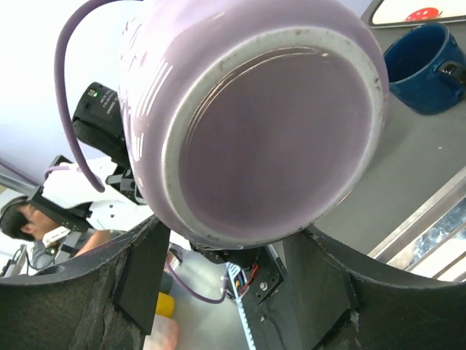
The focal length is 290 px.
how far do I still have to push forward to be even with the blue mug at pixel x=419, y=47 30.5 centimeters
Report the depth value at the shiny metal tray at pixel x=426, y=247. 32.1 centimeters
Compute the lateral displacement of the blue mug at pixel x=419, y=47 from the center of the fingertips. right 26.2 centimeters
Measure the sideways offset of the shiny metal tray at pixel x=426, y=247 from the jaws. right 22.4 centimeters
